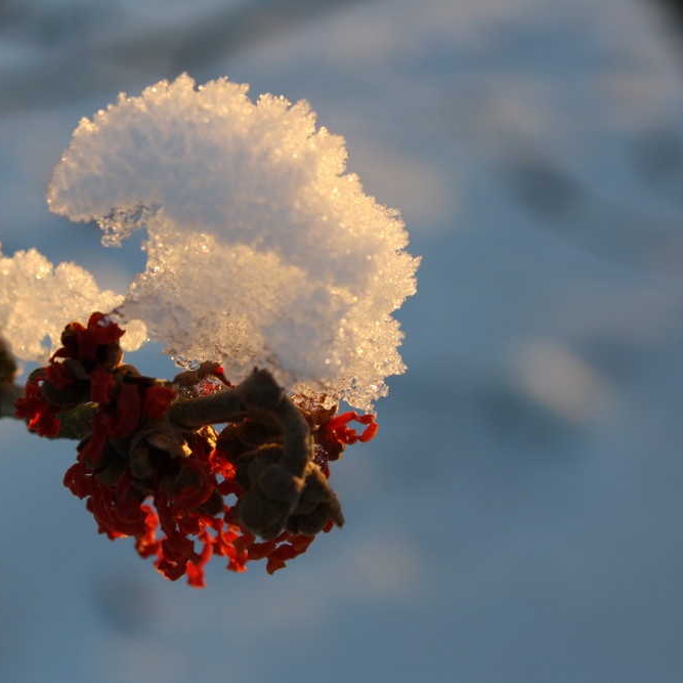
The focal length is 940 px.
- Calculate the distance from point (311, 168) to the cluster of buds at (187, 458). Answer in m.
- It's about 0.019 m.
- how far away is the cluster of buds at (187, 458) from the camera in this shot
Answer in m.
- Roughly 0.057 m from the viewpoint.
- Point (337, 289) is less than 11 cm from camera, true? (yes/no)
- yes
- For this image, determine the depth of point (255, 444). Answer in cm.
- Point (255, 444) sits about 5.8 cm away.
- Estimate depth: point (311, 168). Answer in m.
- About 0.056 m.
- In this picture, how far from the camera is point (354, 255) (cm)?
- Approximately 5.5 cm.
